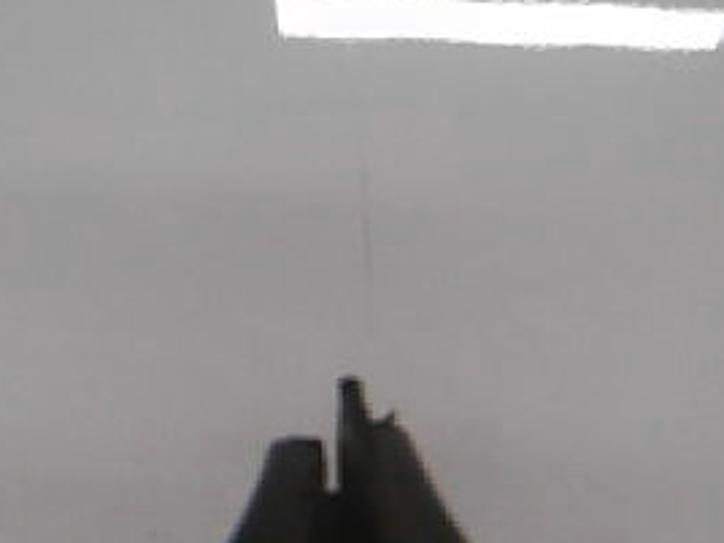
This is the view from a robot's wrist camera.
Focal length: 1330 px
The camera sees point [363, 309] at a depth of 32.1 centimetres.
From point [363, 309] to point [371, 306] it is 0.2 centimetres.
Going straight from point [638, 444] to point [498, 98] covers 8.9 centimetres.
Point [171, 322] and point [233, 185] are 3.7 centimetres apart.
